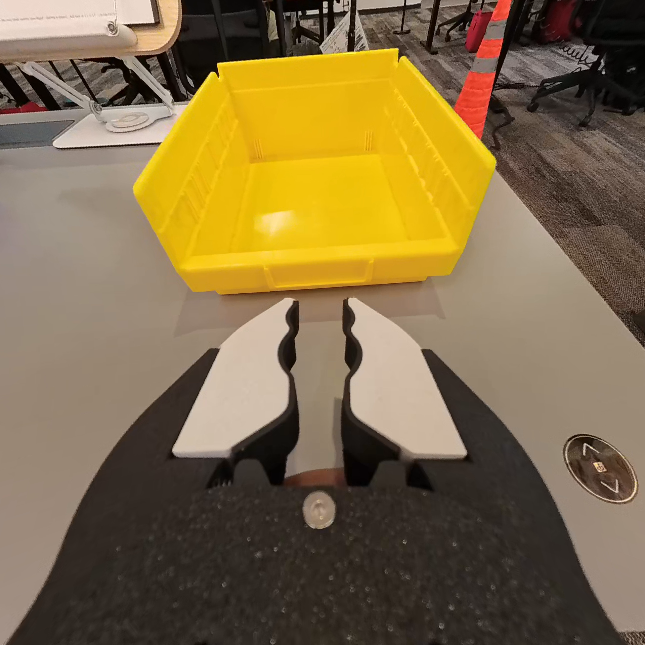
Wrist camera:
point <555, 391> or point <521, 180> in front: point <555, 391>
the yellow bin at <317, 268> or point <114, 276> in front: yellow bin at <317, 268>
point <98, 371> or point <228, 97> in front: point <98, 371>
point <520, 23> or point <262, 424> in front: point <262, 424>
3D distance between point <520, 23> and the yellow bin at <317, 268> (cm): 487.4
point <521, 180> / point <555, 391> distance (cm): 187.5
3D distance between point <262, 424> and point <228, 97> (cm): 41.0
